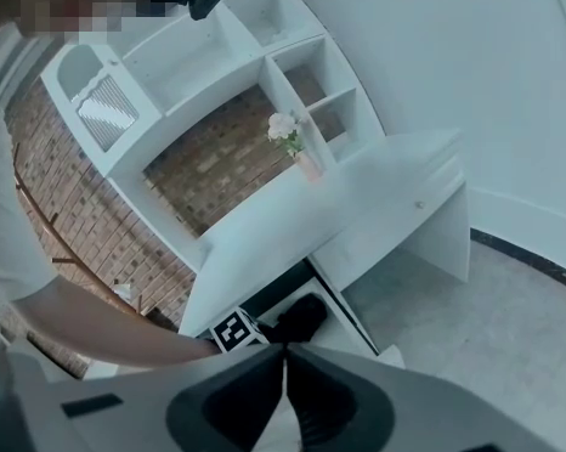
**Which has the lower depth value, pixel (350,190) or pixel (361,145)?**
Pixel (350,190)

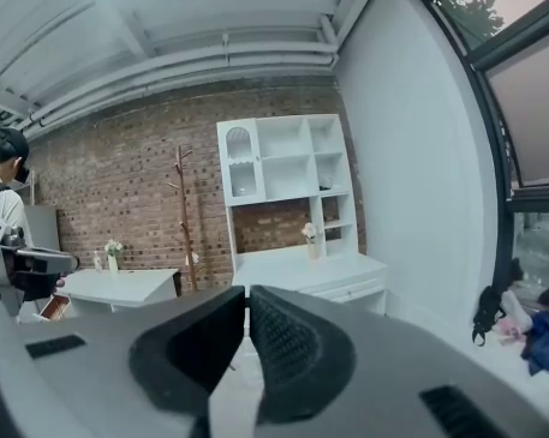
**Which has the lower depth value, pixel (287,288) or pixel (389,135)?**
Pixel (287,288)

